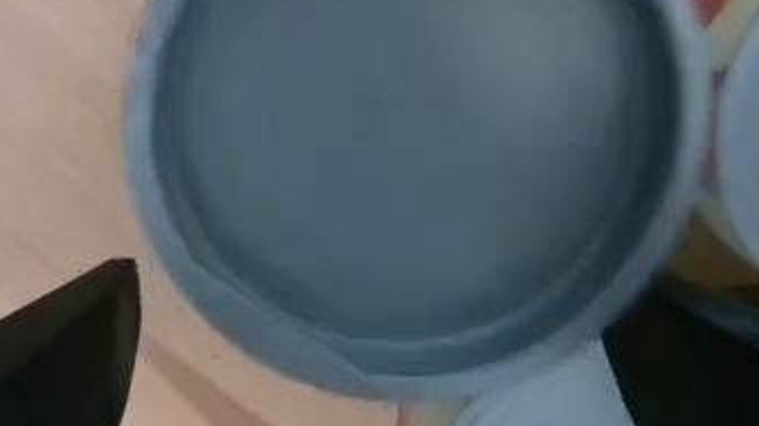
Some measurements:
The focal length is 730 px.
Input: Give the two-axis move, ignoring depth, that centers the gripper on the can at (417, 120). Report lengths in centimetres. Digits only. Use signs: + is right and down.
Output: 0.3, -2.8
